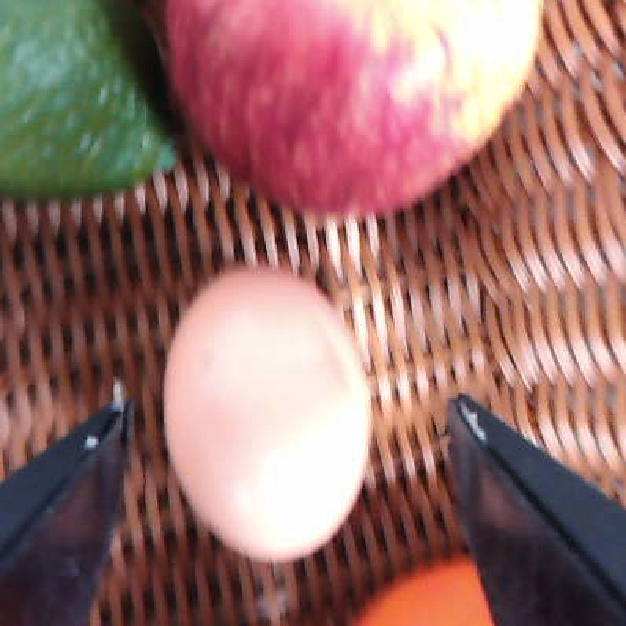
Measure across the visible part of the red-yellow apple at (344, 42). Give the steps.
Real size ~ 6.5 cm
Opposite edges: (169, 42), (535, 42)
Size in the image = 535 - 169 = 366 px
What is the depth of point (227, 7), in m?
0.116
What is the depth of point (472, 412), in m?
0.118
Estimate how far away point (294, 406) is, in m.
0.141
